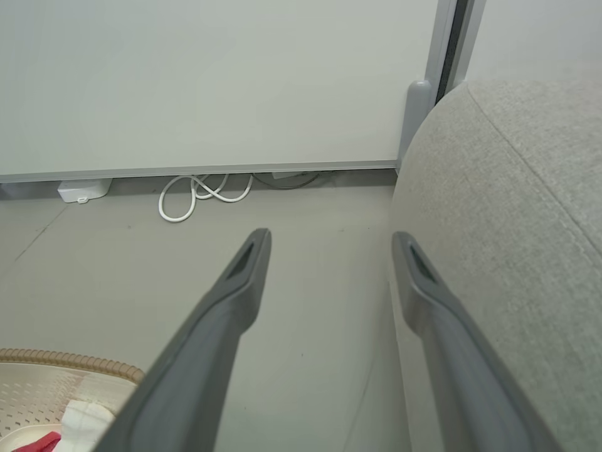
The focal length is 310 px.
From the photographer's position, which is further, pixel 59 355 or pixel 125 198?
pixel 125 198

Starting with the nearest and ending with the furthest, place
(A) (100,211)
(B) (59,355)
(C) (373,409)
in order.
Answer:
(B) (59,355) < (C) (373,409) < (A) (100,211)

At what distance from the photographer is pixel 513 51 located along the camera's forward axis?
462 millimetres

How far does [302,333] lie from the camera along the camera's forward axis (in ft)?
1.480

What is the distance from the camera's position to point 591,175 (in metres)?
0.126

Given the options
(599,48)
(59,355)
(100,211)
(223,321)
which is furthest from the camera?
(100,211)

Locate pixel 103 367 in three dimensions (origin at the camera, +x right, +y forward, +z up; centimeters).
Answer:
(-17.1, 27.9, -12.2)

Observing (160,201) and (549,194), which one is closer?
(549,194)

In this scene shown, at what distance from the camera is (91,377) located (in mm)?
292

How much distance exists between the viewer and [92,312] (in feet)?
1.669

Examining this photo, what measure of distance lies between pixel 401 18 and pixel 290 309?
47.9cm

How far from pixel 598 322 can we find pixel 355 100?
513 millimetres

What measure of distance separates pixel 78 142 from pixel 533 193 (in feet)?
2.411

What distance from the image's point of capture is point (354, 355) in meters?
0.420

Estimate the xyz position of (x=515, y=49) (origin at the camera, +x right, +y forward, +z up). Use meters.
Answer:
(0.354, 0.460, 0.294)

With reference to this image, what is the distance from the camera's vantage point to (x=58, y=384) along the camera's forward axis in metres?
0.313

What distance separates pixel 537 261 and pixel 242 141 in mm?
556

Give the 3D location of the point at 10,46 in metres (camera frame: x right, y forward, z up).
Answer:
(-0.459, 0.499, 0.283)

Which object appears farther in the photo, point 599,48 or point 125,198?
point 125,198

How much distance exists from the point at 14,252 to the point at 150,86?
1.367ft

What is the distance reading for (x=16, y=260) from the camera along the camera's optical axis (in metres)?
0.606

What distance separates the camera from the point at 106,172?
66.5 centimetres

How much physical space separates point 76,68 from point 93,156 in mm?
173
